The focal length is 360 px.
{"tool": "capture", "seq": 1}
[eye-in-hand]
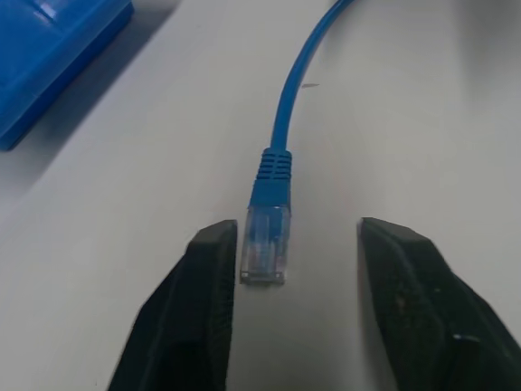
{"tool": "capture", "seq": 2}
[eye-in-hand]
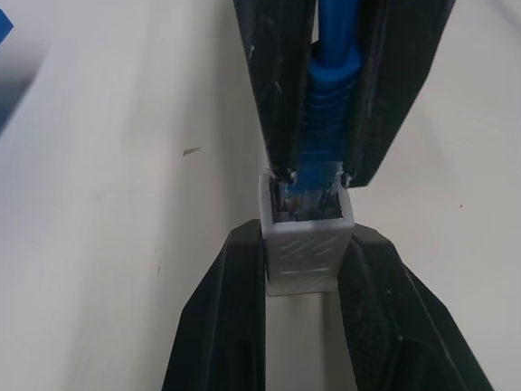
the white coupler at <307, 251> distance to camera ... 8.2 centimeters
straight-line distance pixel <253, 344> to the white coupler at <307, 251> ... 2.7 centimeters
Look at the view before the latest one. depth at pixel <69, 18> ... 11.2 centimeters
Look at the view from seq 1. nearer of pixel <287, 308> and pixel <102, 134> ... Pixel <287, 308>
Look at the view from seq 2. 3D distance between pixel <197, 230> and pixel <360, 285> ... 6.0 centimeters
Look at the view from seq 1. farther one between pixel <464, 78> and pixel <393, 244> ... Pixel <464, 78>
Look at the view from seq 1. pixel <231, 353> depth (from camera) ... 8.6 centimeters
